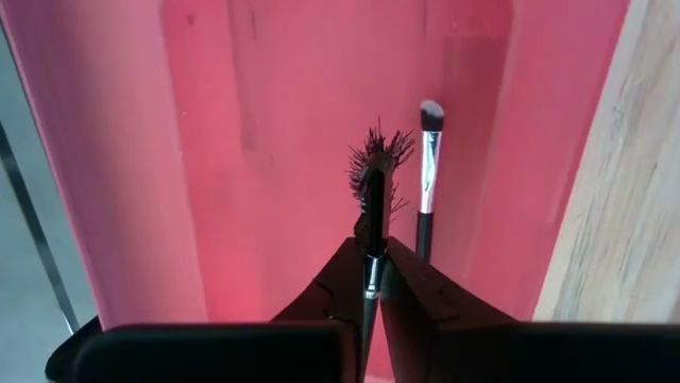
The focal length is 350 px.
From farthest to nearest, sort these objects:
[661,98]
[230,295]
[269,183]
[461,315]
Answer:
[230,295] > [269,183] > [661,98] > [461,315]

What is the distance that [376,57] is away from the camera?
15.7 centimetres

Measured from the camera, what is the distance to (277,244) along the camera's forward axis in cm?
20.7

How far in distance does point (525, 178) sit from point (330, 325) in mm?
156

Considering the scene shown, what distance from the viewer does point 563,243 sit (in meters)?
0.171

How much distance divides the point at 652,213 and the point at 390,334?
6.01 inches

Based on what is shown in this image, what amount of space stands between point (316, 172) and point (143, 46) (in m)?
0.110

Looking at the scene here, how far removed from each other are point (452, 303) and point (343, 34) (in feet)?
0.433

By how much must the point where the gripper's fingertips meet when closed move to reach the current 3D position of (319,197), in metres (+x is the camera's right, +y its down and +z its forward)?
(-0.023, -0.018, 0.080)

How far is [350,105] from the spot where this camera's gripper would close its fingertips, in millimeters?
85

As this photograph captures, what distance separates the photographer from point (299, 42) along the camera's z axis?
0.161 meters

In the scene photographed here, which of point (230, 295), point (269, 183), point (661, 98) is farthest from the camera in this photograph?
point (230, 295)

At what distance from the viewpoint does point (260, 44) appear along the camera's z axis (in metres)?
0.165

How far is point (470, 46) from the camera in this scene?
0.147 metres

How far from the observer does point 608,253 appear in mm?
168

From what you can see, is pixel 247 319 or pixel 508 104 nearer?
pixel 508 104

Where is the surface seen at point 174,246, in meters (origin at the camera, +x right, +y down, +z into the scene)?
(-0.107, 0.033, 0.220)

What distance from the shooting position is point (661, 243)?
0.161 metres

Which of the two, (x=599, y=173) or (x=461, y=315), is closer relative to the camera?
(x=461, y=315)

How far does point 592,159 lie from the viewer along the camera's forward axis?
0.153 meters

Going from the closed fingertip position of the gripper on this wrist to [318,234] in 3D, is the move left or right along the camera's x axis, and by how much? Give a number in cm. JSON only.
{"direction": "left", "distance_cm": 2.4}

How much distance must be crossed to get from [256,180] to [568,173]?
0.516ft

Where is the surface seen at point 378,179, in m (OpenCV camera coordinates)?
(0.009, -0.004, 0.083)

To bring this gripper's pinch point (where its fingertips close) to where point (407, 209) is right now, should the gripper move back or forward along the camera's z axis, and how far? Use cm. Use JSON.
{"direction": "forward", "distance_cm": 7.1}

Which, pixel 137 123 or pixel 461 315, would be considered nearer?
pixel 461 315

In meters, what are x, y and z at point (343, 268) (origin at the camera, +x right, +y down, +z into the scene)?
(0.000, 0.017, 0.081)

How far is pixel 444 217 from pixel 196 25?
0.517ft
